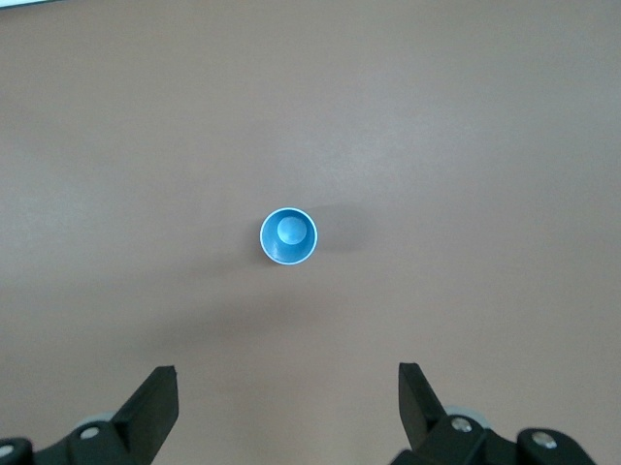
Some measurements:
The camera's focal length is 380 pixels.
Laterally, the light-blue cup lies away from the gripper tips by 2.6 centimetres to the left.
The forward offset of the light-blue cup from the gripper's fingertips along the gripper's axis is 44.8 centimetres.
